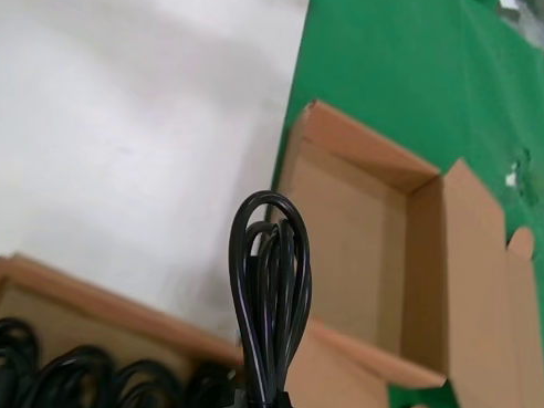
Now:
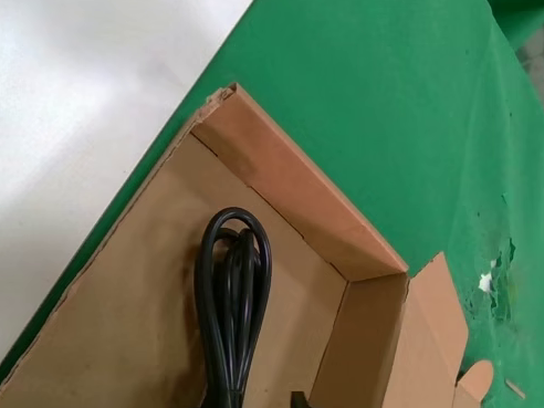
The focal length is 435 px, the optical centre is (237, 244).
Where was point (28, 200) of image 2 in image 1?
[240, 182]
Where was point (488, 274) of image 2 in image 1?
[511, 174]
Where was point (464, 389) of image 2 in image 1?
[514, 252]
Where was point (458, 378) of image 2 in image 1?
[506, 245]
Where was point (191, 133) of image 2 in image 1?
[294, 133]
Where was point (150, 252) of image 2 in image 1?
[297, 196]
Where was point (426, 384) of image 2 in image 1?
[476, 240]
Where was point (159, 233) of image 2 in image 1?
[297, 186]
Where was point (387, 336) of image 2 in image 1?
[438, 211]
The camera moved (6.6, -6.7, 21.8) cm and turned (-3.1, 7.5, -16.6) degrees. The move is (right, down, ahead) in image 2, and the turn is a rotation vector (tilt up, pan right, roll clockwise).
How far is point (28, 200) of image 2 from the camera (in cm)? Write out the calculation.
In image 1: (240, 182)
Lens distortion: small
With the camera's turn undone = (240, 182) rotated by (3.1, -7.5, 16.6) degrees = (205, 153)
Disparity in x = 205 - 28 = 177 px
Pixels from centre = 205 - 237 = -32 px
Depth = (focal length · move right - pixels from centre · move ahead) / disparity = (435 · 6.6 - (-32) · 21.8) / 177 = (2871 - (-697.6)) / 177 = 3568.6 / 177 = 20.2 cm
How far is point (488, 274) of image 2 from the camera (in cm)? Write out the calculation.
In image 1: (511, 174)
Lens distortion: small
With the camera's turn undone = (511, 174) rotated by (3.1, -7.5, 16.6) degrees = (450, 224)
Disparity in y = 224 - 274 = -50 px
Pixels from centre = 224 - 244 = -20 px
Depth = (focal length · move down - pixels from centre · move ahead) / disparity = (435 · (-6.7) - (-20) · 21.8) / (-50) = (-2914.5 - (-436)) / (-50) = -2478.5 / (-50) = 49.6 cm
